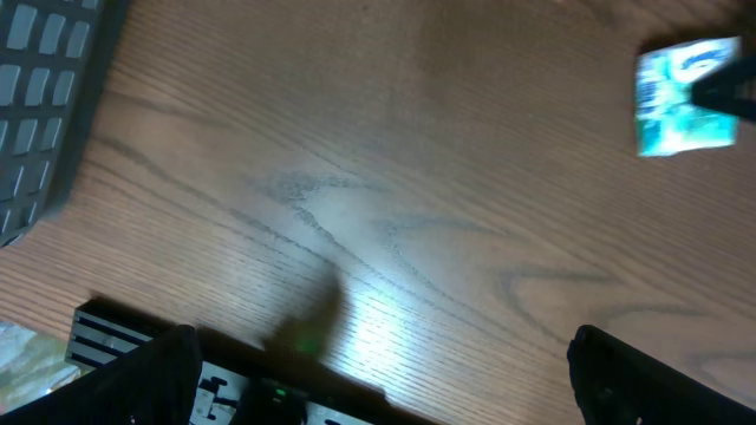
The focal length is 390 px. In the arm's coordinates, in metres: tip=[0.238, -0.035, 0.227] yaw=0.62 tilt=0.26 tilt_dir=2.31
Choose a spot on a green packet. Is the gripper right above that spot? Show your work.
Green packet: pixel (678, 128)
Where the gripper would land: (388, 197)
Offset right in the image ≈ 0.216 m
Offset up in the image ≈ 0.061 m
Image right, in the arm's axes = (cos(yaw), sin(yaw)) = (cos(0.62), sin(0.62)) = (0.814, 0.581)
Image up, in the arm's axes = (-sin(yaw), cos(yaw)) = (-0.581, 0.814)
Move = offset right × image right + offset up × image up = 0.216 × (0.814, 0.581) + 0.061 × (-0.581, 0.814) = (0.140, 0.175) m
New position = tip + move = (0.238, -0.035) + (0.140, 0.175) = (0.378, 0.140) m
Length of the move = √(0.140² + 0.175²) = 0.224 m
Lined up (within 0.02 m)? 0.224 ≥ 0.02, so no
